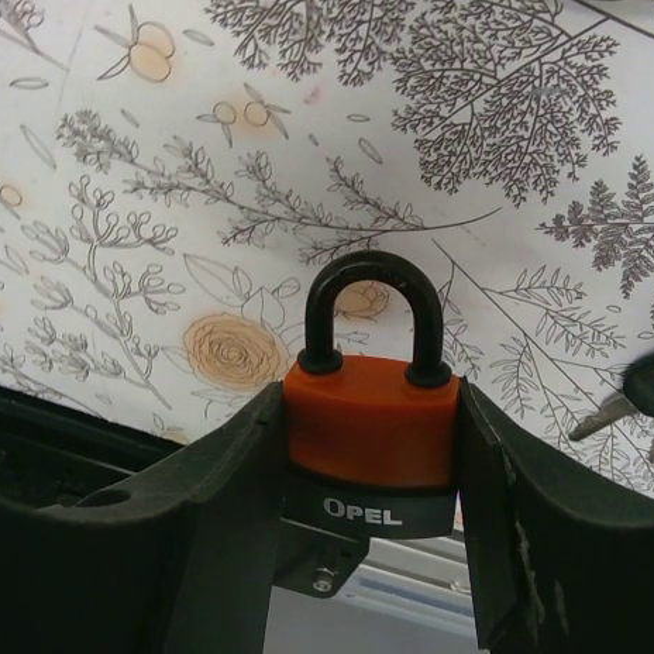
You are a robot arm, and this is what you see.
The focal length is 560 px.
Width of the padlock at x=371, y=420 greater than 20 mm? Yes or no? Yes
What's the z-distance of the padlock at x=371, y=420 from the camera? Somewhere near 0.124 m.
